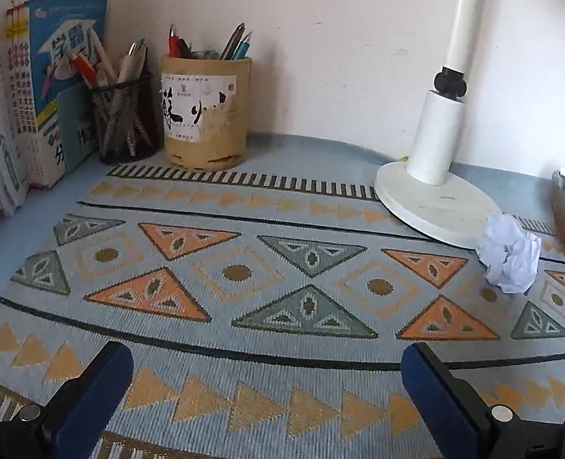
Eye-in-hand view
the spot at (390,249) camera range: 0.25 m
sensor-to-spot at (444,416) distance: 0.07 m
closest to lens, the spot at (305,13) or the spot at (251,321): the spot at (251,321)
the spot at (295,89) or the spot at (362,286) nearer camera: the spot at (362,286)
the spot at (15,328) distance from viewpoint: 0.15 m
